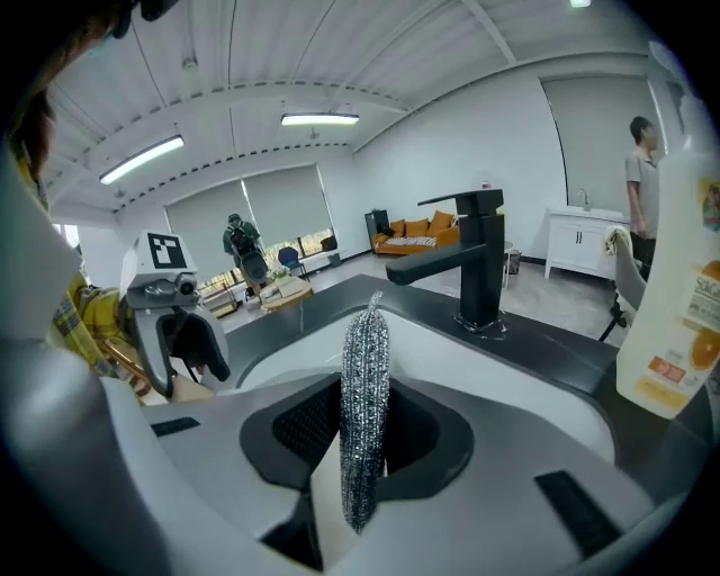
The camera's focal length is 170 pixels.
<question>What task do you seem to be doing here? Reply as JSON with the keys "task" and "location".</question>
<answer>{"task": "holding a silvery scrubbing item, apparently for cleaning", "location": "at a sink"}</answer>
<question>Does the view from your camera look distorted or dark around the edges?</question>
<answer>Yes, it has a wide fisheye look, with curved lines and black corners.</answer>
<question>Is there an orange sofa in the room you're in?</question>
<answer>Yes, against the far wall.</answer>
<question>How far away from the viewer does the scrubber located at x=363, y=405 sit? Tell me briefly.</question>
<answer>The camera depth at the scrubber located at x=363, y=405 is 0.08m.</answer>
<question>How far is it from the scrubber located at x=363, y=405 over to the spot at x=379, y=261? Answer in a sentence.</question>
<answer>In the real scene, the scrubber located at x=363, y=405 and the spot at x=379, y=261 are separated by 3.43m, point to point.</answer>
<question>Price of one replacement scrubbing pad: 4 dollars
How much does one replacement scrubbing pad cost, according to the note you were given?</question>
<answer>One replacement scrubbing pad costs 4 dollars.</answer>
